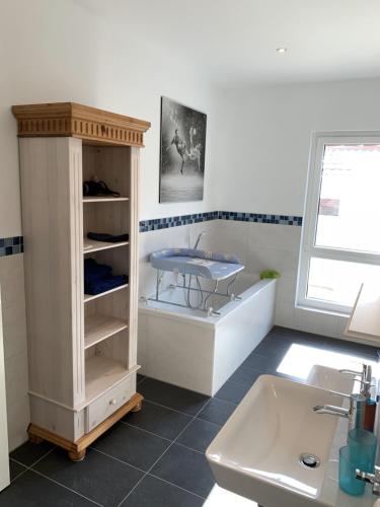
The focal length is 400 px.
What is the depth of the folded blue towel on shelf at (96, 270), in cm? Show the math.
Opposite edges: (84, 269), (112, 269)
Actual span ~ 16.7 cm
Apparent span = 112 - 84 = 28 px
Distance = focal length * actual span / apparent span = 400 * 16.7 / 28 = 238.6 cm
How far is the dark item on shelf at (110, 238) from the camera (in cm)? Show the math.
Opposite edges: (86, 236), (128, 238)
Actual span ~ 24.8 cm
Apparent span = sqrt((128 - 86)**2 + (238 - 236)**2) = 42 px
Distance = focal length * actual span / apparent span = 400 * 24.8 / 42 = 236.2 cm
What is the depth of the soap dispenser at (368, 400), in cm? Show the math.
Opposite edges: (367, 364), (370, 431)
Actual span ~ 17.5 cm
Apparent span = sqrt((370 - 367)**2 + (431 - 364)**2) = 67 px
Distance = focal length * actual span / apparent span = 400 * 17.5 / 67 = 104.5 cm
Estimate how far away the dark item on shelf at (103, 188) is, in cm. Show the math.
Opposite edges: (82, 191), (119, 192)
Actual span ~ 21.4 cm
Apparent span = sqrt((119 - 82)**2 + (192 - 191)**2) = 37 px
Distance = focal length * actual span / apparent span = 400 * 21.4 / 37 = 231.4 cm
